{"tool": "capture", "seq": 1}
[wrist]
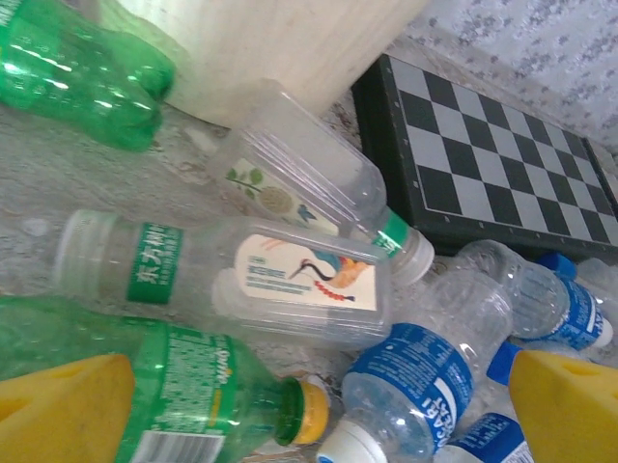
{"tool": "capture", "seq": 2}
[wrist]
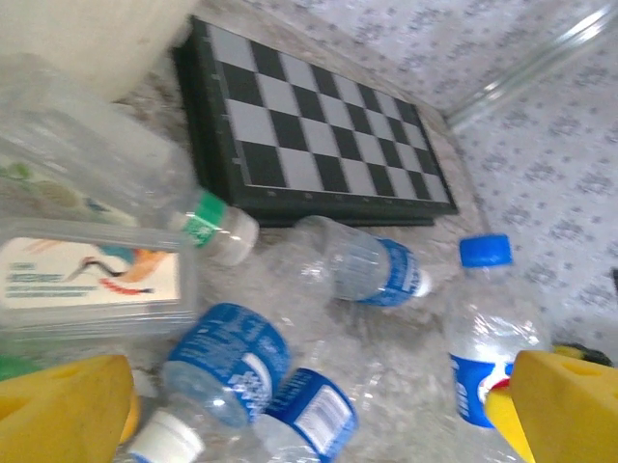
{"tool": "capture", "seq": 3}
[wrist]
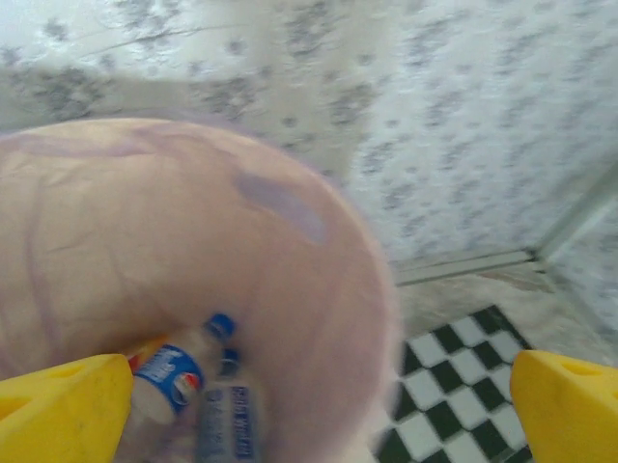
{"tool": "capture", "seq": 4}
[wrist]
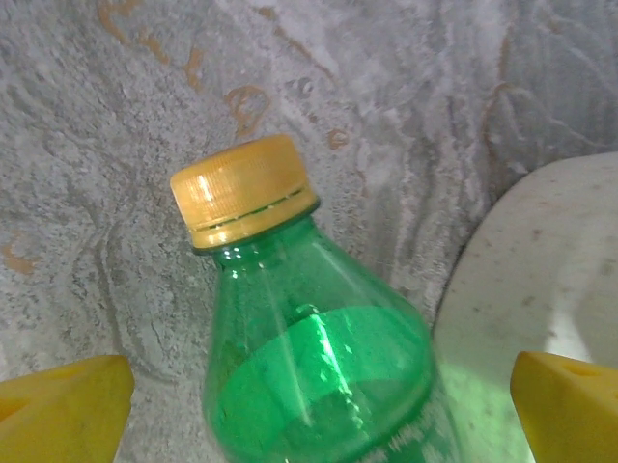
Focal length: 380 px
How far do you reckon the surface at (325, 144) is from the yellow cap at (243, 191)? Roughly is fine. 6cm.
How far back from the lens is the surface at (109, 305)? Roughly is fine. 11cm.
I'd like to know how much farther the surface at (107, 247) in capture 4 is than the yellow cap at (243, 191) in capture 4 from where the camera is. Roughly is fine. 3cm.
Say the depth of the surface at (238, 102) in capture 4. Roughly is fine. 12cm.
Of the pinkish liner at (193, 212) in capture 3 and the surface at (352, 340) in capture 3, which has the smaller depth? The surface at (352, 340) in capture 3.
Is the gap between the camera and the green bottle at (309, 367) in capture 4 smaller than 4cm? No.
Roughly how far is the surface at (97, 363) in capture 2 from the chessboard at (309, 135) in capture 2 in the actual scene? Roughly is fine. 31cm.
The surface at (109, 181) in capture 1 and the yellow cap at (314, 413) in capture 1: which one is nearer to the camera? The yellow cap at (314, 413) in capture 1.
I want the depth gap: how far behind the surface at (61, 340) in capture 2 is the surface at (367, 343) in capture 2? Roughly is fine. 19cm.
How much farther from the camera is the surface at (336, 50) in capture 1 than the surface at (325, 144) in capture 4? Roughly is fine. 9cm.
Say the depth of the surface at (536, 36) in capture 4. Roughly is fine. 18cm.
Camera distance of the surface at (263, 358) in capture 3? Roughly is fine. 39cm.
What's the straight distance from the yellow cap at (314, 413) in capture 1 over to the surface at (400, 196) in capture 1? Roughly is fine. 17cm.
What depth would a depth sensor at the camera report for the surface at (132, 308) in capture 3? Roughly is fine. 39cm.
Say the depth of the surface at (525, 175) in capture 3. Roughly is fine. 57cm.
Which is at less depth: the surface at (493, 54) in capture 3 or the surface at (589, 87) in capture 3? The surface at (493, 54) in capture 3.
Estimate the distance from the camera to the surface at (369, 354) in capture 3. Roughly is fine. 20cm.
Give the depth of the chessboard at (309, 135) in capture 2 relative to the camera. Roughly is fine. 36cm.
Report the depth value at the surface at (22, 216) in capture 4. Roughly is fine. 9cm.
